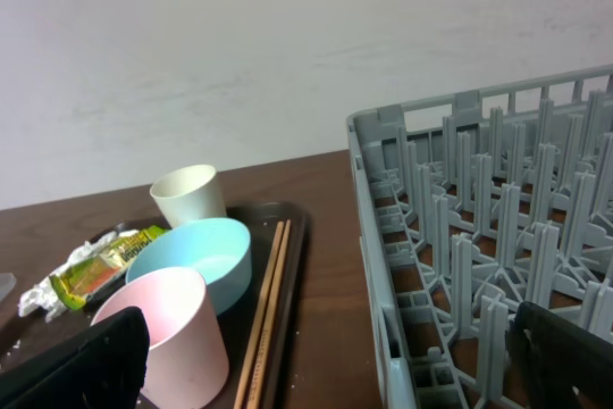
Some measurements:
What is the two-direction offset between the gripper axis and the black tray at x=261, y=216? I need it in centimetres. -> Left: 8.1 cm, then down: 14.2 cm
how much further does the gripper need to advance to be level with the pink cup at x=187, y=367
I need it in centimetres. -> 9.1 cm
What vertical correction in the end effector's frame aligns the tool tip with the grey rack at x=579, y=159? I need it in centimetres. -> Down: 4.6 cm
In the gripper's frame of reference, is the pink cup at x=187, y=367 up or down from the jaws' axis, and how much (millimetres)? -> Down: 115 mm
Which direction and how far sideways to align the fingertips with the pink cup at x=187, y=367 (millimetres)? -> Left: 84 mm
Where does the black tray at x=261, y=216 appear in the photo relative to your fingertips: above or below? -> Above
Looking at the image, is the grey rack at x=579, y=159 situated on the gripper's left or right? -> Right
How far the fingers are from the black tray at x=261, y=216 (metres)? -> 0.388 m
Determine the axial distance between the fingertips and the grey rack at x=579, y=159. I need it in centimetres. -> 29.6 cm
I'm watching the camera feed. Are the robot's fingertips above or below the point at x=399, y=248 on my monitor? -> Below
